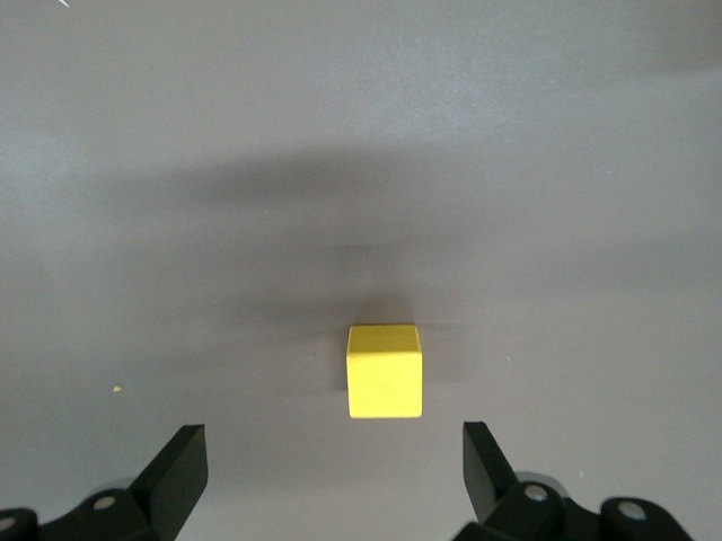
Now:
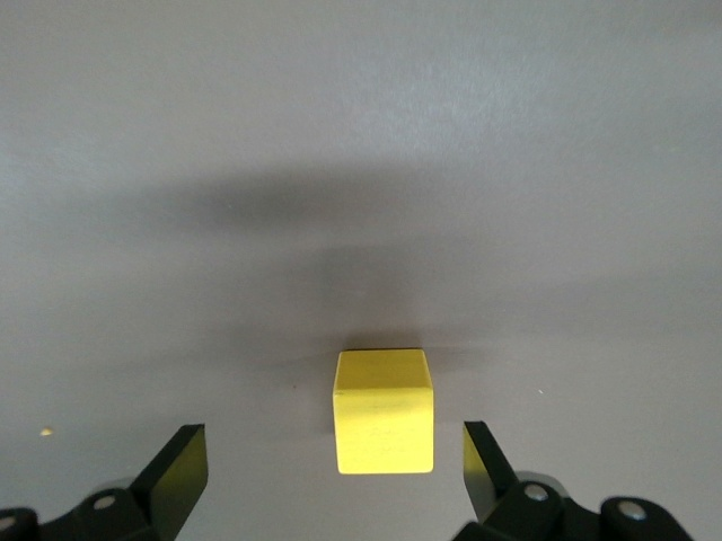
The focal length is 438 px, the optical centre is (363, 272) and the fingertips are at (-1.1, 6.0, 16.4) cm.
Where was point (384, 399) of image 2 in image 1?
[385, 361]
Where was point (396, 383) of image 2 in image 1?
[394, 350]
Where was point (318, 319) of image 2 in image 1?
[331, 293]
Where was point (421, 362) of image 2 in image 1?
[414, 334]
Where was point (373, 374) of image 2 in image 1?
[377, 343]
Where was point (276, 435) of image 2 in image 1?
[300, 392]
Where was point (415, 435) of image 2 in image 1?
[408, 388]
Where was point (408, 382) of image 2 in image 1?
[404, 349]
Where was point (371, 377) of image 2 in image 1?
[375, 344]
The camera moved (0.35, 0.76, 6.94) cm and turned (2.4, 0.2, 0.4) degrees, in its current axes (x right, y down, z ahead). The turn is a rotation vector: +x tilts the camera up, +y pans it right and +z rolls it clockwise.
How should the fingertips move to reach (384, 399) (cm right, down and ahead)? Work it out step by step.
Match in image 1: (385, 361)
Lens distortion: small
Corrected for the turn = (385, 361) rotated by (-2.4, -0.2, -0.4) degrees = (384, 380)
Disparity in y = 380 − 399 = -19 px
Pixels from centre = 380 − 272 = 108 px
Depth = (focal length × move down − pixels from centre × move ahead) ÷ disparity = (438 × 0.76 − 108 × 6.94) ÷ (-19) = (332.88 − 749.52) ÷ (-19) = -416.64 ÷ (-19) = 21.9 cm
Right of the camera = (x − centre x) × depth ÷ focal length = (384 − 363) × 21.9 ÷ 438 = 1.1 cm
Down from the camera = (y − centre y) × depth ÷ focal length = (399 − 272) × 21.9 ÷ 438 = 6.3 cm
From the fingertips = (right, down, depth) − fingertips = (1.1, 6.3, 21.9) − (-1.1, 6.0, 16.4) = (2.2, 0.3, 5.5) cm
Between the fingers? no
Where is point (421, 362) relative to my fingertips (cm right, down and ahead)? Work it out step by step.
Match in image 1: (414, 334)
Lens distortion: small, but there's too little parallax to triangulate reliably
Depth ≈ 24.5 cm
Right of the camera = (x − centre x) × depth ÷ focal length = (421 − 363) × 24.5 ÷ 438 = 3.2 cm
Down from the camera = (y − centre y) × depth ÷ focal length = (362 − 272) × 24.5 ÷ 438 = 5.0 cm
From the fingertips = (right, down, depth) − fingertips = (3.2, 5.0, 24.5) − (-1.1, 6.0, 16.4) = (4.3, -1.0, 8.1) cm
Between the fingers? no
